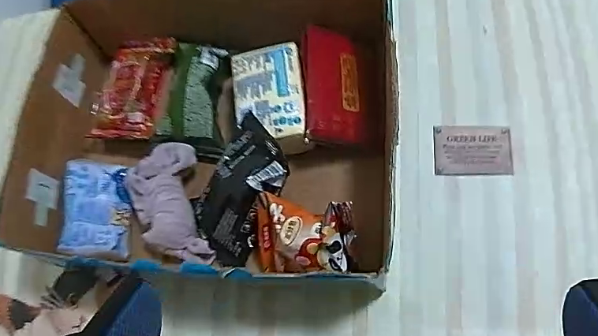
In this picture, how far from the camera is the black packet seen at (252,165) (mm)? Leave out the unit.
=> 376
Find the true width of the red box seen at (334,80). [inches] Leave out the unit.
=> 2.3
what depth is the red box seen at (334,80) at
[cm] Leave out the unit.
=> 40.5
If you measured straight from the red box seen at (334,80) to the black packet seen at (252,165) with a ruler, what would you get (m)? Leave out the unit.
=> 0.099
